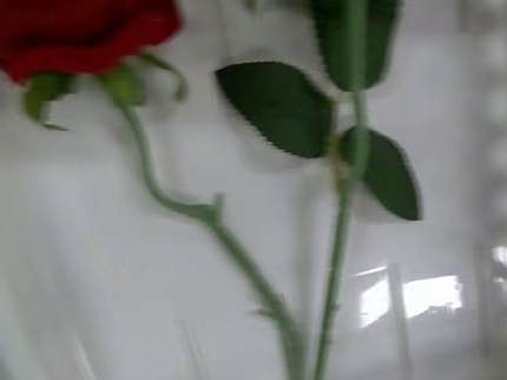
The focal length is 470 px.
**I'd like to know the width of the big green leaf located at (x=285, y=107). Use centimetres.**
3.0 cm.

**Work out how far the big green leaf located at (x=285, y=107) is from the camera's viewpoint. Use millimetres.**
198 mm.

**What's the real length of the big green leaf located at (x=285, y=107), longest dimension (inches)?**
2.0 in.

